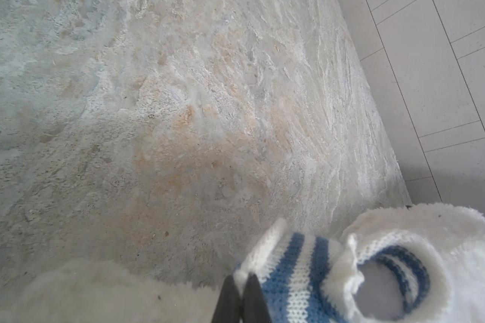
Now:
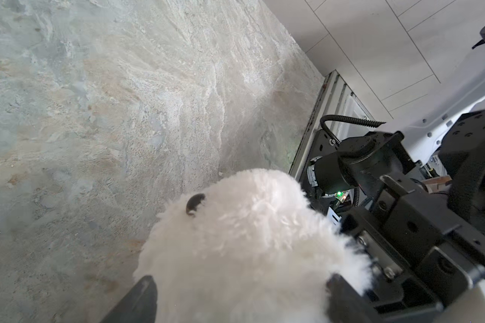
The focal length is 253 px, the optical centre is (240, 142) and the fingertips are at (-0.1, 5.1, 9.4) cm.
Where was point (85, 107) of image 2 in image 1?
[263, 139]
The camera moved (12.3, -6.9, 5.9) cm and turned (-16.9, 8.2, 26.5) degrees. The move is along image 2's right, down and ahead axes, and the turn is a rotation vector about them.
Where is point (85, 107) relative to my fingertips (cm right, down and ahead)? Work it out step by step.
Match in image 1: (263, 139)
Lens distortion: small
Corrected for the turn = (263, 139) rotated by (16.9, -8.2, -26.5) degrees = (206, 62)
Disparity in x = 206 - 85 = 121 px
Pixels from centre = 206 - 240 = -34 px
Depth = (focal length * move right - pixels from centre * move ahead) / disparity = (253 * 12.3 - (-34) * 5.9) / 121 = (3111.9 - (-200.6)) / 121 = 3312.5 / 121 = 27.4 cm
Right of the camera ~ -16.7 cm
Down from the camera ~ -3.6 cm
Offset = (right, down, depth) - fingertips = (-16.7, -3.6, 27.4) - (-0.1, 5.1, 9.4) = (-16.6, -8.7, 18.0) cm
Would closing now pinch that exact spot? no
